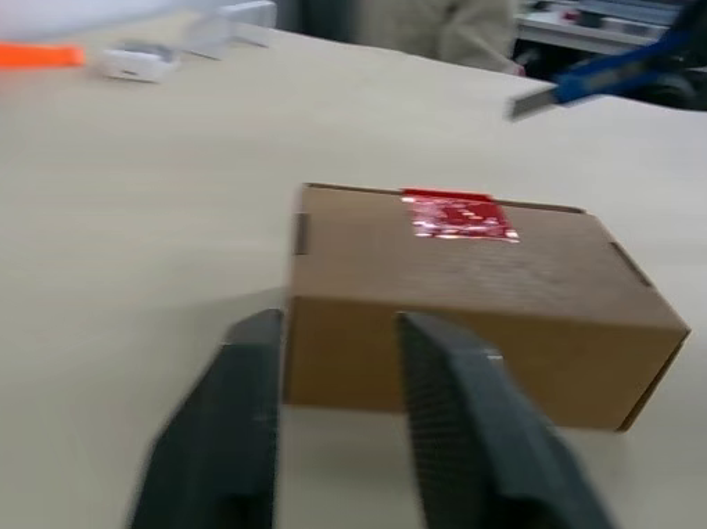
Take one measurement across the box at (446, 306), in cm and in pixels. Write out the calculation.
Physical size ≈ 15.5 cm
Opposite edges: (289, 293), (687, 328)
Size in the image = √((687 - 289)² + (328 - 293)²) = 400 px
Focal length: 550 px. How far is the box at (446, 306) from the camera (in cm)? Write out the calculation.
Distance from the camera = focal length · physical size / size in the image = 550 · 15.5 / 400 = 21.3 cm
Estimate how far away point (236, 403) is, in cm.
6.8
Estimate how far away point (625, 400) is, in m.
0.23
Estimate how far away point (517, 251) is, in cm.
25.1
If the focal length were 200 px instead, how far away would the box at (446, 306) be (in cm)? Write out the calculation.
Distance from the camera = focal length · physical size / size in the image = 200 · 15.5 / 400 = 7.8 cm
